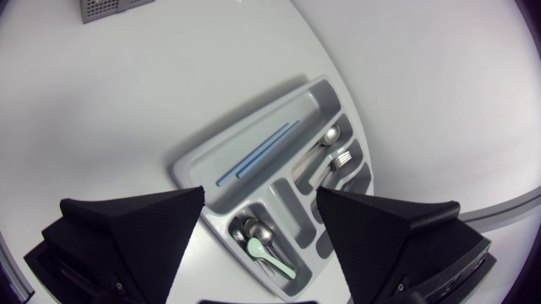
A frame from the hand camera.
1. What is the distance between the light green spoon at pixel (273,261) and point (313,268), measured point to point?
7.4 cm
2. For point (313,268) and point (189,164), whose distance to the camera is larger?
Point (313,268)
3. How far is point (400,32) to point (269,200)?
57.4 cm
4. how much deeper in the frame is point (188,272) than point (342,230)
11.8 cm
5. how far is it point (189,164) to point (188,272)
14.2 cm
